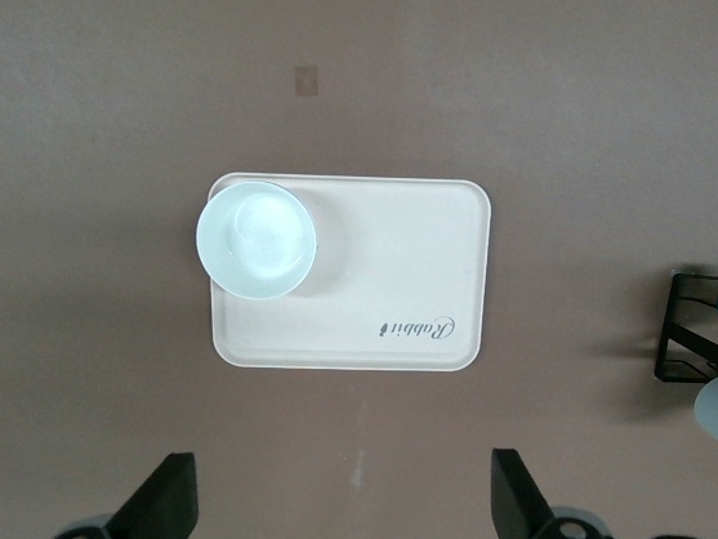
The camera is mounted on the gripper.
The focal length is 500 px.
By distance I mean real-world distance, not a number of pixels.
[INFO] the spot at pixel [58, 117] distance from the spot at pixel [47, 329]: 23.8 centimeters
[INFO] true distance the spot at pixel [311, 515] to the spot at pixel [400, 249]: 35.8 centimeters
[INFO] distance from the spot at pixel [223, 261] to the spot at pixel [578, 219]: 39.1 centimeters
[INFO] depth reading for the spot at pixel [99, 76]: 52.6 centimeters
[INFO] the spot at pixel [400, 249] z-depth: 56.0 centimeters
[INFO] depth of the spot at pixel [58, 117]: 53.5 centimeters
